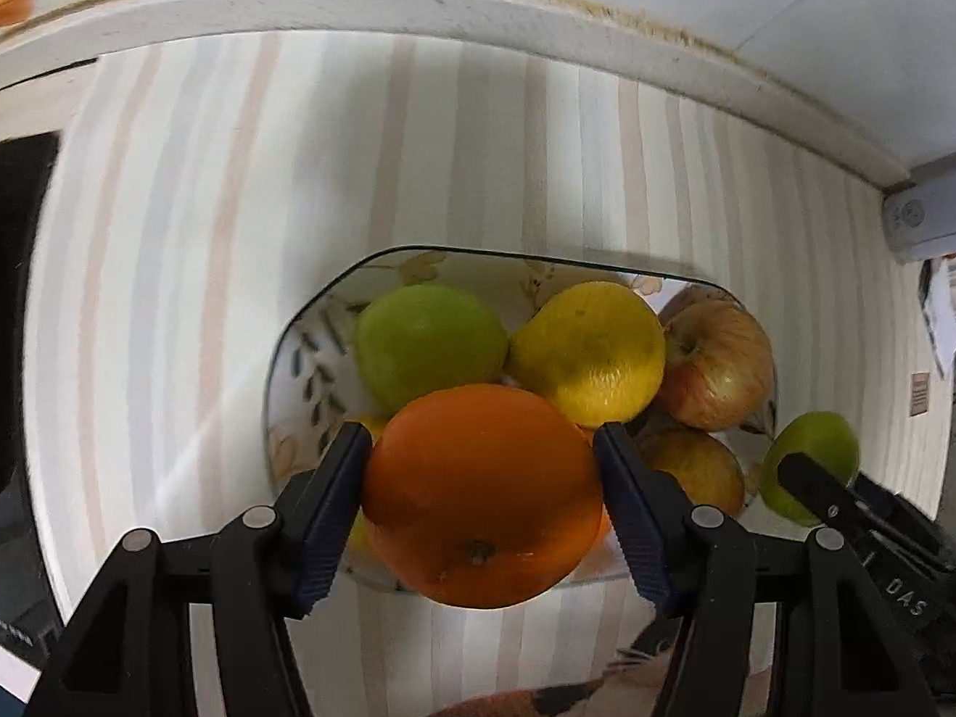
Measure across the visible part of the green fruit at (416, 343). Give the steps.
Actual size ≈ 5.7 cm
Edges: (357, 364), (498, 316)
Size in pixels = sqrt((498 - 357)^2 + (364 - 316)^2) = 149 px
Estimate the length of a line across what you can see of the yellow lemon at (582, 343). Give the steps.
Actual size ≈ 5.9 cm
Edges: (539, 309), (653, 398)
Size in pixels = sqrt((653 - 539)^2 + (398 - 309)^2) = 145 px
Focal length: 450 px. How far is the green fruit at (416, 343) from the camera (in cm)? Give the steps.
Depth = focal length * actual size / size in pixels = 450 * 5.7 / 149 = 17.2 cm
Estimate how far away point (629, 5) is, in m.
0.205
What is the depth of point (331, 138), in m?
0.213
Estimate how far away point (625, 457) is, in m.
0.097
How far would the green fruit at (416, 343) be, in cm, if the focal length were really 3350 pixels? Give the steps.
Depth = focal length * actual size / size in pixels = 3350 * 5.7 / 149 = 128.2 cm
